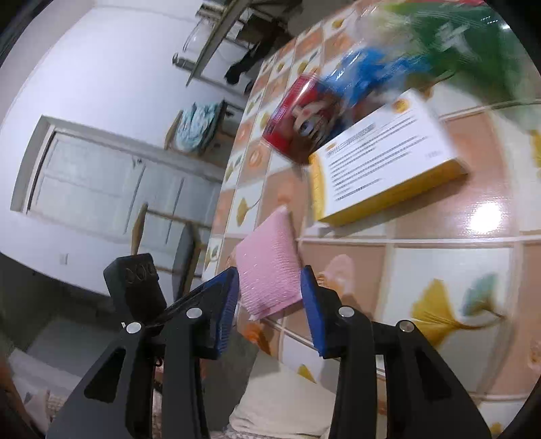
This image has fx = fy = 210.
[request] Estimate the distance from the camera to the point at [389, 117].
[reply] 118 mm
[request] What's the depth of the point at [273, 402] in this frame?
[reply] 173 mm
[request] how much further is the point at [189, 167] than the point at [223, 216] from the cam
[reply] 1369 mm
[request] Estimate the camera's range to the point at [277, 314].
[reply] 215 mm
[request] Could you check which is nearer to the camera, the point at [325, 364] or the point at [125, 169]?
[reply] the point at [325, 364]
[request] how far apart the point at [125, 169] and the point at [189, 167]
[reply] 617 mm
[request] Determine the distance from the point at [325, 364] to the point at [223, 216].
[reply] 327 mm
